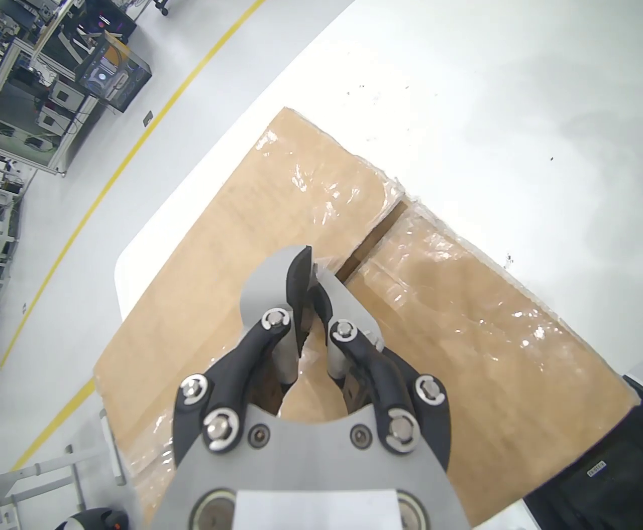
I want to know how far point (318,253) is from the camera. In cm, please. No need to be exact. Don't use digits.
Fourteen centimetres.
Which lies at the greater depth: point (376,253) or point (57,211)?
Point (57,211).
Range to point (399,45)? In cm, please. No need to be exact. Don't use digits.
Thirty-two centimetres.
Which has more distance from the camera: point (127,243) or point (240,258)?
Point (127,243).
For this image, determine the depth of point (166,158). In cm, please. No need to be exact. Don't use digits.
One hundred sixty-four centimetres.
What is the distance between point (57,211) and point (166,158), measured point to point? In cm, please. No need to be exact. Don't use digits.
Two hundred two centimetres.
